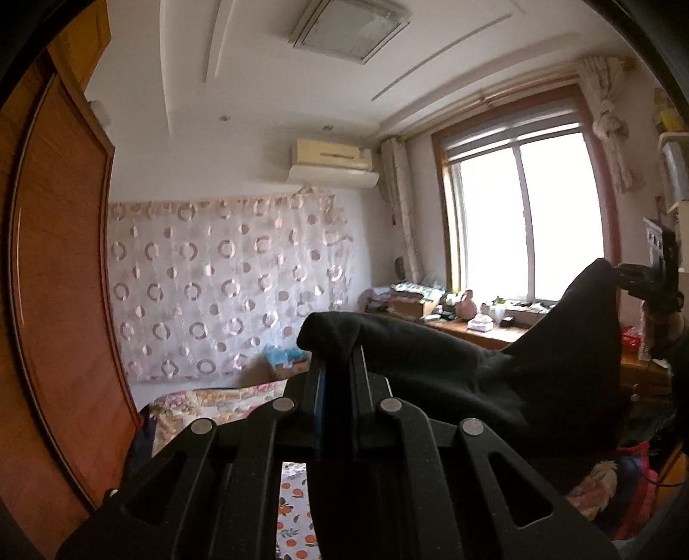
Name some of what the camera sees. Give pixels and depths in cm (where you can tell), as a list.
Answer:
- black garment (559, 344)
- patterned curtain (225, 301): 206.0 cm
- floral sheet (225, 401): 134.1 cm
- window (525, 233)

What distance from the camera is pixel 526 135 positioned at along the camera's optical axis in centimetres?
140.1

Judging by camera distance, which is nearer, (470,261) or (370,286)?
(470,261)

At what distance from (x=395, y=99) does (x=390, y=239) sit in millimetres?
1446

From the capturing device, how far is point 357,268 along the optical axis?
8.640 feet

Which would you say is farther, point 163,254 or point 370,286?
point 370,286

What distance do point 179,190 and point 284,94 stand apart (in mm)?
1150

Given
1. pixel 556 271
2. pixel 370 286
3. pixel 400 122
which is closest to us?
pixel 556 271

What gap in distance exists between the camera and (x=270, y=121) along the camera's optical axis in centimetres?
202.0

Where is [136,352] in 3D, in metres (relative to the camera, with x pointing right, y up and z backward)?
(-1.642, -0.510, -1.672)

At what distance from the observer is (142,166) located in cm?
158.1

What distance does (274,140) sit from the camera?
2134 millimetres

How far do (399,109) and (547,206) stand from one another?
5.143ft

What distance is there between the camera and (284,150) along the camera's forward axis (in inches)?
86.09

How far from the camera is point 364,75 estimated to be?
5.089 ft

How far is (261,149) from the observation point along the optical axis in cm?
208.7

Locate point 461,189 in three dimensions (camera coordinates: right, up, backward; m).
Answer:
(1.104, 0.901, -2.080)

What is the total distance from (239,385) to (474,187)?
106.07 inches
